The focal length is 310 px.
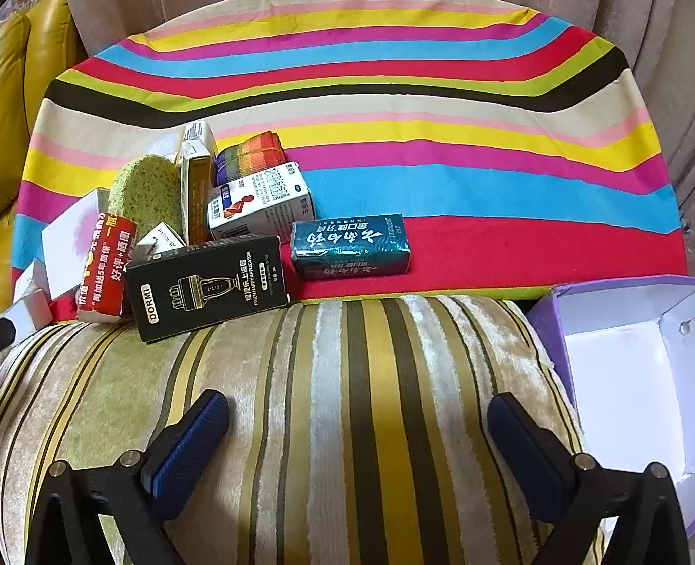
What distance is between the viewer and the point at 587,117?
0.301 m

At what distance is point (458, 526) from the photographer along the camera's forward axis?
6.6 centimetres

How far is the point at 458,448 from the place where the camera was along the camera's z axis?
0.086 metres

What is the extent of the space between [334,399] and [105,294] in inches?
5.10

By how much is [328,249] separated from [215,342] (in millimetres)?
81

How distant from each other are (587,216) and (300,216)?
258mm

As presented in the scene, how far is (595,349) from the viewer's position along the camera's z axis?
25.7 centimetres

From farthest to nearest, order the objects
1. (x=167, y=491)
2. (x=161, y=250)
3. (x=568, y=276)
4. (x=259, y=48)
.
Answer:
(x=259, y=48)
(x=568, y=276)
(x=161, y=250)
(x=167, y=491)

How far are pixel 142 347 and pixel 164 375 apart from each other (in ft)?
0.097

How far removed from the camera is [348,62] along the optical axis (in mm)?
422

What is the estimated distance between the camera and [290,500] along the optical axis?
7.4cm

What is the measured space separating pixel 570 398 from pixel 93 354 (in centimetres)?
27.1

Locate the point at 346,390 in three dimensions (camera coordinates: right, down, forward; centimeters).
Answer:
(0.0, 3.8, 10.5)

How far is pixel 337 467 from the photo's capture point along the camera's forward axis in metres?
0.083

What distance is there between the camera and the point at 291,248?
0.584ft

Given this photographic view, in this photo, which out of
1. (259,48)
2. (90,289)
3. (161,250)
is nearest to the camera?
(90,289)

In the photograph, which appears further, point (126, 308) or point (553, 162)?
point (553, 162)

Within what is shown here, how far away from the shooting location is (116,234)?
0.137 m

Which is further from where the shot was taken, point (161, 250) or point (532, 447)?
point (161, 250)

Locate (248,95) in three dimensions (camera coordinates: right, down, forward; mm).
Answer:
(-143, -271, 374)

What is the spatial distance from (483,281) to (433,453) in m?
0.135

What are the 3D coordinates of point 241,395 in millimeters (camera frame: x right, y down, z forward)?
(-39, 41, 104)

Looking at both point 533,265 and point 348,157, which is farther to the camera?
point 348,157
